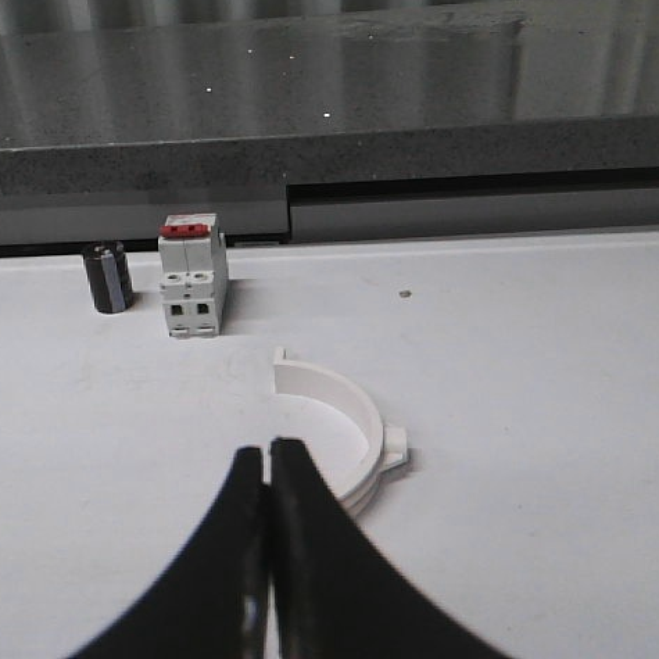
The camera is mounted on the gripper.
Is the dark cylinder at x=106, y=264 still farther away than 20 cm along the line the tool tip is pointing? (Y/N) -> Y
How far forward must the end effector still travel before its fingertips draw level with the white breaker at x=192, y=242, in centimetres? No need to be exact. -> I'd say 34 cm.
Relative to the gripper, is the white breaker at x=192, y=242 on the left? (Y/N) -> Y
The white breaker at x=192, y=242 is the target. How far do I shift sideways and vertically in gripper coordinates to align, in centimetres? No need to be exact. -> It's 5 cm to the left and 4 cm down.
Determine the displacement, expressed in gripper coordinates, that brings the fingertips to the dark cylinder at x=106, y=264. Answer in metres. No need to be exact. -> Measured from the fingertips in the gripper's frame, the dark cylinder at x=106, y=264 lies 0.12 m to the left, 0.07 m down and 0.37 m forward.
